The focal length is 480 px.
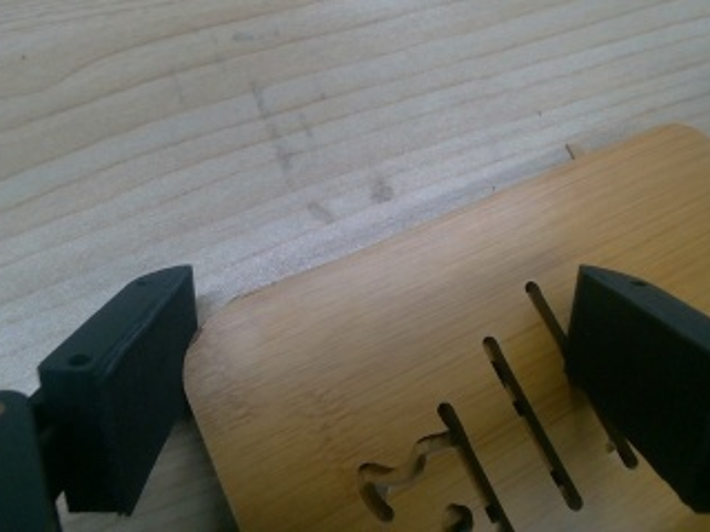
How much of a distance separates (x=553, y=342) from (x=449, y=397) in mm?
23

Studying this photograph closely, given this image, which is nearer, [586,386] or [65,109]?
[586,386]

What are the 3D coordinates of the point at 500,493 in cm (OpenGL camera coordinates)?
(2.8, -4.4, -9.3)

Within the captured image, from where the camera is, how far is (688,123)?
14.6 centimetres

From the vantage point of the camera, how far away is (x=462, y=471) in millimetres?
94

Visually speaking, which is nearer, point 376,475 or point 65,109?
point 376,475

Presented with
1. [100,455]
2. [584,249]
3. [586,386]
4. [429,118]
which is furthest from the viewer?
[429,118]

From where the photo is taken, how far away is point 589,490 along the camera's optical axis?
0.09 m

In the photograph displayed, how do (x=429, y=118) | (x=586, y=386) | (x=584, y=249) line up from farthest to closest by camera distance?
(x=429, y=118) > (x=584, y=249) > (x=586, y=386)

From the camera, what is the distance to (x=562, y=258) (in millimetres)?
106

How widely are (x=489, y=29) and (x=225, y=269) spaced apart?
0.10 meters

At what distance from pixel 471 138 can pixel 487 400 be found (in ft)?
0.23

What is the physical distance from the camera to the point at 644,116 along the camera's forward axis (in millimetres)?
144

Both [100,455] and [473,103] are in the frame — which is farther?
[473,103]

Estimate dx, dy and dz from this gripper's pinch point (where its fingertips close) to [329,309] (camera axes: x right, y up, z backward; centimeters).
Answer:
(-1.0, -0.2, 1.4)

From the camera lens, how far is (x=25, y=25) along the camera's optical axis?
0.12 metres

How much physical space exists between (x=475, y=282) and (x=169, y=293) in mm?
64

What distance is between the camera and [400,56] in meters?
0.14

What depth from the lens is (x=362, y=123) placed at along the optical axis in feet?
0.42

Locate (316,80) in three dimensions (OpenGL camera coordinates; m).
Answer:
(-0.011, 0.050, -0.128)

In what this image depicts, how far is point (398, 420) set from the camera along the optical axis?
0.312 feet

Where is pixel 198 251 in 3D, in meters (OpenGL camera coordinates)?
(-0.036, 0.003, -0.110)

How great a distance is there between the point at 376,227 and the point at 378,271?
18 mm

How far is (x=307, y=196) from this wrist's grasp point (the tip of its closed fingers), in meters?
0.03

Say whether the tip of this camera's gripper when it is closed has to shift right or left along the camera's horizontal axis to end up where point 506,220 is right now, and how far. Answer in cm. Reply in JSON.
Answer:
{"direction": "right", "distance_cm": 3.0}

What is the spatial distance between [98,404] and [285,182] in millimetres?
71

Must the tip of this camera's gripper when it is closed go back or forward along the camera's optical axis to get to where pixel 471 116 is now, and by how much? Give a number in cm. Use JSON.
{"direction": "forward", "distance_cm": 2.0}
